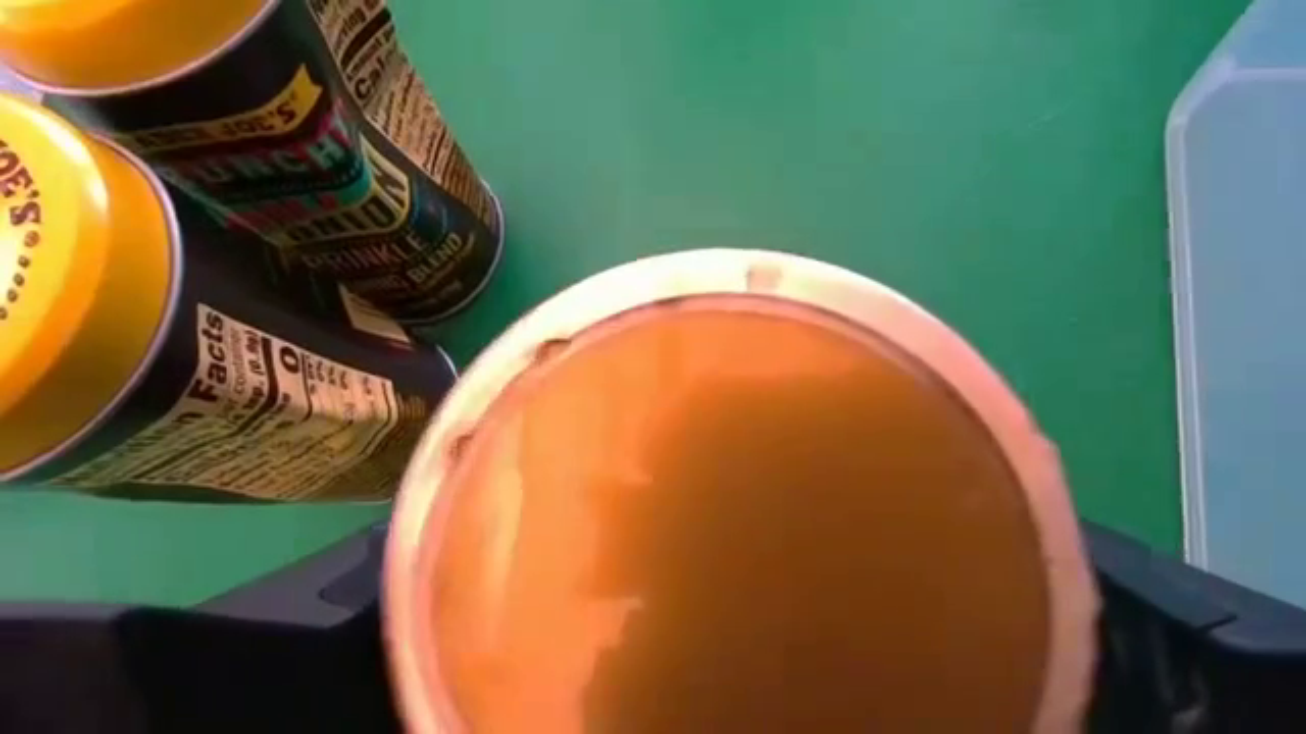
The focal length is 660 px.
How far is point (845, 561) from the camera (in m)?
0.06
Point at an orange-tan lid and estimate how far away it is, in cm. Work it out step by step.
Pixel: (739, 508)
Edge pixels: (400, 491), (1068, 491)
Span in the image = 1068 - 400 = 668 px
Actual span ≈ 6.6 cm
Distance = focal length · actual span / span in the image = 660 · 6.6 / 668 = 6.5 cm
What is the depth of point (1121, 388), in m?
0.16
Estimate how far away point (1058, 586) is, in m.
0.06
